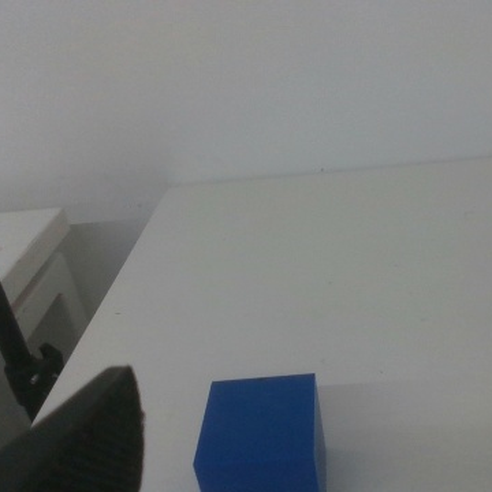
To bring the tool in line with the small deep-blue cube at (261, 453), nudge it left.
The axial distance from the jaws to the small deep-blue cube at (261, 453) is 11 centimeters.
